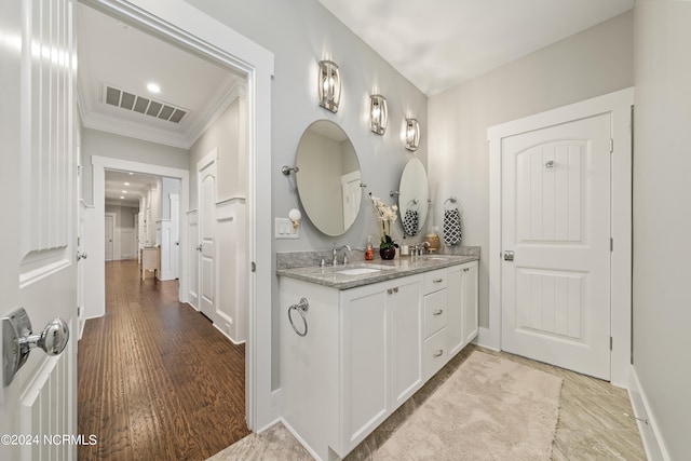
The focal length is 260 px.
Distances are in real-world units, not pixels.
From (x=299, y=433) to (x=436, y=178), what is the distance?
259 centimetres

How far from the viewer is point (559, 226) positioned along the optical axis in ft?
7.06

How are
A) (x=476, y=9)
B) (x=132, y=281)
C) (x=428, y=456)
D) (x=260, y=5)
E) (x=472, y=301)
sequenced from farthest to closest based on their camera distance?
(x=132, y=281) > (x=472, y=301) > (x=476, y=9) > (x=260, y=5) > (x=428, y=456)

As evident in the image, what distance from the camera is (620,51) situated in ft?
6.32

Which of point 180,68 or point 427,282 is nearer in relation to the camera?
point 427,282

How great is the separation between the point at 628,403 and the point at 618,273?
86cm

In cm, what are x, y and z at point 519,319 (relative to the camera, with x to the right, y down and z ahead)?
(159, 81, 234)

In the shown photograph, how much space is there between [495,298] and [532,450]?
1.33 metres

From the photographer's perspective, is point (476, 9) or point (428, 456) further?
point (476, 9)

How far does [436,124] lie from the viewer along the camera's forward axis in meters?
2.93

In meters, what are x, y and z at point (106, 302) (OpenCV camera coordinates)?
(-3.69, 1.12, 3.96)

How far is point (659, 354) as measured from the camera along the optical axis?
124cm

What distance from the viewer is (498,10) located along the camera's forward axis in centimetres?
191

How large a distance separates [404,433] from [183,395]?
1.47 meters

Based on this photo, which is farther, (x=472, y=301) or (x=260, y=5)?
(x=472, y=301)

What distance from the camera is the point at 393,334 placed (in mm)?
1442

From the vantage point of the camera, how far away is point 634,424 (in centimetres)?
150

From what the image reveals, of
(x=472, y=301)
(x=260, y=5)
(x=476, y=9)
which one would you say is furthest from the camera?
(x=472, y=301)

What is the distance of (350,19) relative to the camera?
199 centimetres

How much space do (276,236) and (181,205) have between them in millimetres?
3198

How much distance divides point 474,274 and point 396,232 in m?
0.83

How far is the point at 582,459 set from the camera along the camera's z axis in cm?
128

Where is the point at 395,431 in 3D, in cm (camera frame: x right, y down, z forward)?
(28, 113, 144)
